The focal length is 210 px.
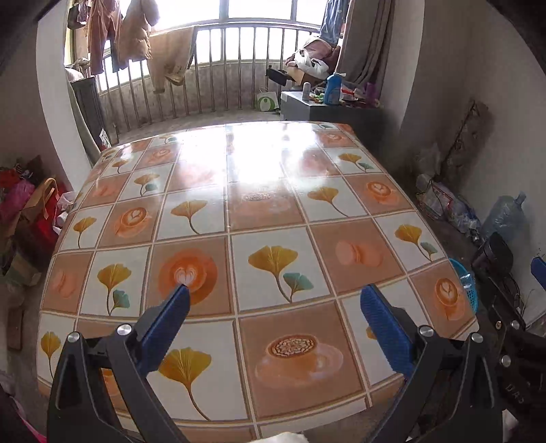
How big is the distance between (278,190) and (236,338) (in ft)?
0.638

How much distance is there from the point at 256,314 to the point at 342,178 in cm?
24.3

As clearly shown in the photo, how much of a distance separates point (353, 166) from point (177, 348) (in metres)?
0.363

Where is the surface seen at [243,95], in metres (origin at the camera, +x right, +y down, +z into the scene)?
(-0.320, -1.393, 1.850)

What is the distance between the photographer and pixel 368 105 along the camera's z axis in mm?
986

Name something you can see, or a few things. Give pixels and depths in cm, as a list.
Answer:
- bare table (273,211): 25.1 cm

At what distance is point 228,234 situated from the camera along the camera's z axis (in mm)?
225

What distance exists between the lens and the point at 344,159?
354 millimetres

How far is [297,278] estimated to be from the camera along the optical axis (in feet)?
0.630

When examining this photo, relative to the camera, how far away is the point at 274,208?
25.5 centimetres

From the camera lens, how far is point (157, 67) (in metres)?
1.278

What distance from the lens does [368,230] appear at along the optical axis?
0.776ft

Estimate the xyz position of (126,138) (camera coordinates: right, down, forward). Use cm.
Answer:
(-149.6, -91.5, 157.2)

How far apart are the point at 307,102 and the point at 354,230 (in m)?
0.925

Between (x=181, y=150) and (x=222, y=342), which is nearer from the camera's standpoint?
(x=222, y=342)

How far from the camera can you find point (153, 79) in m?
1.353

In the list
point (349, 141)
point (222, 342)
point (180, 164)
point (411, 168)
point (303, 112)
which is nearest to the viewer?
point (222, 342)

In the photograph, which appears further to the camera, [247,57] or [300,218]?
[247,57]
